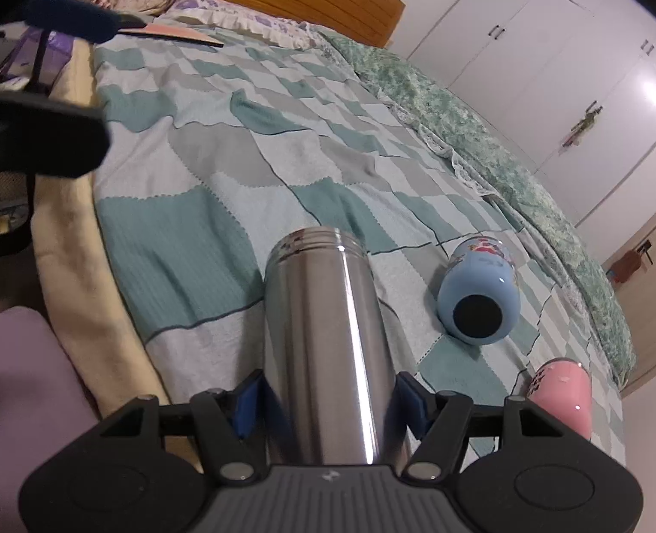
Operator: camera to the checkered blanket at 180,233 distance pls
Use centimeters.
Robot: 18.1
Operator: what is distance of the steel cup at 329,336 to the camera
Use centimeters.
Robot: 11.8
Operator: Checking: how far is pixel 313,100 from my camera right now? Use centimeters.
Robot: 56.8
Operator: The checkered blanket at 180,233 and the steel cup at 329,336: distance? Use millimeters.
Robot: 120
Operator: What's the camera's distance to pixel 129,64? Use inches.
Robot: 12.3
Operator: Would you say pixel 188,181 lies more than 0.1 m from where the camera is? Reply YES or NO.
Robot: YES
